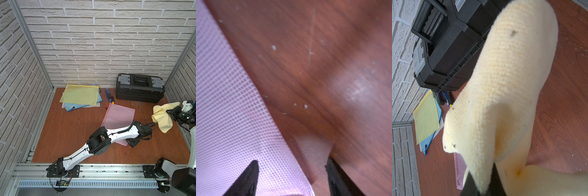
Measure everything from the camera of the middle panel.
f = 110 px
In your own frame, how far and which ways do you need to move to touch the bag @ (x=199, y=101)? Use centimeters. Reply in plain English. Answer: 7.9 cm to the left, 4.6 cm up and 1.8 cm forward in the gripper frame.
